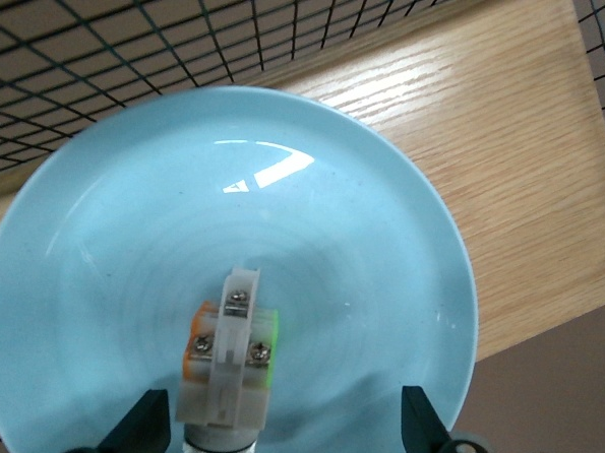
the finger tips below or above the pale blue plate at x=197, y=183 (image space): below
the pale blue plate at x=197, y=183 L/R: left
